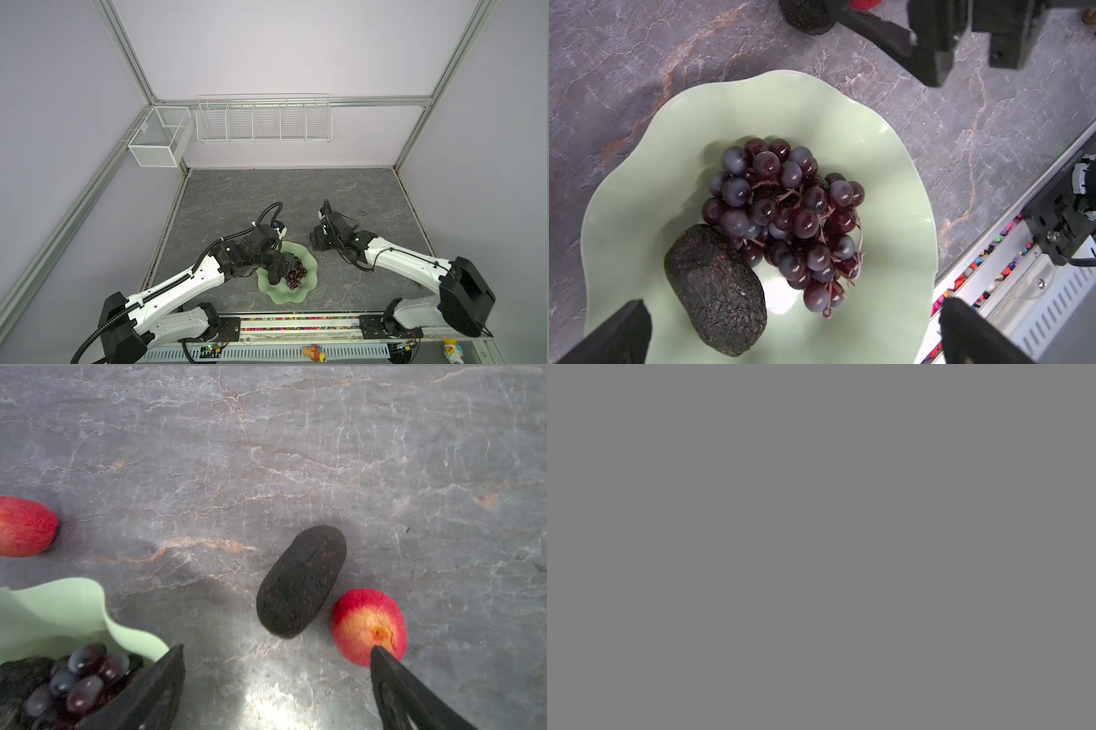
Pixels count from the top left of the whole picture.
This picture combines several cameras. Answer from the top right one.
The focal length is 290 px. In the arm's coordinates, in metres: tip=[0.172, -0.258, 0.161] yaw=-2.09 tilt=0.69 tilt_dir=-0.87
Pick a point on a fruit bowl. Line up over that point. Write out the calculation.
Fruit bowl: pixel (885, 148)
Spot straight below the gripper: (740, 262)
Error right in the picture ≈ 0.105 m
Error up in the picture ≈ 0.074 m
Picture right, in the arm's axes = (cos(yaw), sin(yaw)) = (cos(-2.09), sin(-2.09)) = (-0.496, -0.868)
Picture up, in the arm's axes = (-sin(yaw), cos(yaw)) = (0.868, -0.496)
Move = error right · picture right + error up · picture up = 0.105 · (-0.496, -0.868) + 0.074 · (0.868, -0.496) = (0.012, -0.128) m
Goal = tip + move = (0.172, -0.258) + (0.012, -0.128) = (0.184, -0.386) m
Length of the move = √(0.012² + (-0.128)²) = 0.129 m
Already lined up (within 0.02 m)? 0.129 ≥ 0.02, so no
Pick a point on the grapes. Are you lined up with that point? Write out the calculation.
Grapes: pixel (785, 220)
Spot straight below the gripper: (740, 262)
Error right in the picture ≈ 0.028 m
Error up in the picture ≈ 0.025 m
Picture right, in the arm's axes = (cos(yaw), sin(yaw)) = (cos(-2.09), sin(-2.09)) = (-0.496, -0.868)
Picture up, in the arm's axes = (-sin(yaw), cos(yaw)) = (0.868, -0.496)
Move = error right · picture right + error up · picture up = 0.028 · (-0.496, -0.868) + 0.025 · (0.868, -0.496) = (0.008, -0.037) m
Goal = tip + move = (0.172, -0.258) + (0.008, -0.037) = (0.180, -0.295) m
Length of the move = √(0.008² + (-0.037)²) = 0.038 m
Lined up (within 0.02 m)? 0.038 ≥ 0.02, so no
